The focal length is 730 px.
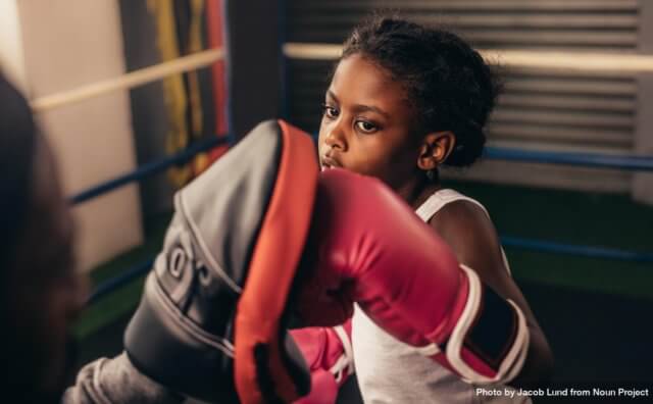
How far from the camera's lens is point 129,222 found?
2.88m

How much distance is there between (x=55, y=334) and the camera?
1.46ft

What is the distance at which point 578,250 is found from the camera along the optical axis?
202cm

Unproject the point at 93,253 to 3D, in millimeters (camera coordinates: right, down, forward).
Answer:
(-871, 192, 2711)

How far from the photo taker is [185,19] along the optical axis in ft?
10.5

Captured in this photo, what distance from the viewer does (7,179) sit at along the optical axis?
0.39m

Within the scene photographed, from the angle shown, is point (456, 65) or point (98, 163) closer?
point (456, 65)

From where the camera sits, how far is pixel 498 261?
87 centimetres

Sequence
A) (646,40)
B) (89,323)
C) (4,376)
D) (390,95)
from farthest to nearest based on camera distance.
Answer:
(646,40), (89,323), (390,95), (4,376)

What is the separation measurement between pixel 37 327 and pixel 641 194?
3296 millimetres

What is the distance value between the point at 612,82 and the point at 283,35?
1.90 metres

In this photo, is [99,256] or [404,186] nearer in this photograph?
[404,186]

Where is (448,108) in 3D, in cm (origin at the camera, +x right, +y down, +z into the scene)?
(19, -14, 112)

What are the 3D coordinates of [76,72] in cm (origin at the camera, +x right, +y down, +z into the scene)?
(-88, -46, 256)

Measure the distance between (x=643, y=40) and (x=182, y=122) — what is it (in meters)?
2.07

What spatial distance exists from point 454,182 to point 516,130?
40 centimetres

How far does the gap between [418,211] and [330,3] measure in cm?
303

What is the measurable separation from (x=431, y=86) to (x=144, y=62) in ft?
7.27

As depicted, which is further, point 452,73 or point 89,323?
point 89,323

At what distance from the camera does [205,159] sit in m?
3.39

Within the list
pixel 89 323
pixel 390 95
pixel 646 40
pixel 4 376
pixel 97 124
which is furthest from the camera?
pixel 646 40

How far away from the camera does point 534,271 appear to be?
8.49 ft

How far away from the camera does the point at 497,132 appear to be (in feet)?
12.0
